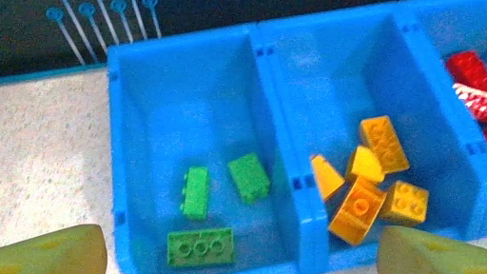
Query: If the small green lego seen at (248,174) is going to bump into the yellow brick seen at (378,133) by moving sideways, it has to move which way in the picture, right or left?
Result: Right
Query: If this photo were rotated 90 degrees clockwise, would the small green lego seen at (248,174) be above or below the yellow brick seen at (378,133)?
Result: Above
